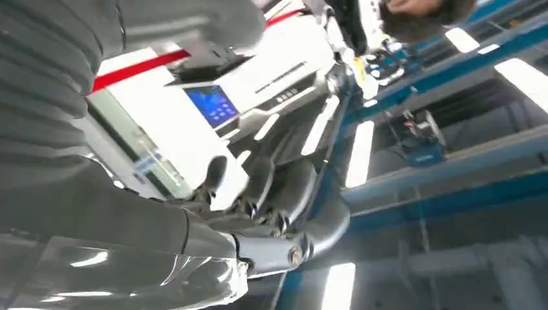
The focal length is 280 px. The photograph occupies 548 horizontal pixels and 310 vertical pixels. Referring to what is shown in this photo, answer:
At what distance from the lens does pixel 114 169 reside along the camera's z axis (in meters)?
3.776

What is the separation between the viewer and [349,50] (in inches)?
73.31

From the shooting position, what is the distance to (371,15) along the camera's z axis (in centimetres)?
184.7

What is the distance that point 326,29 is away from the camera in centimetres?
182.5

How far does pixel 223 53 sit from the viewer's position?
141.8 cm
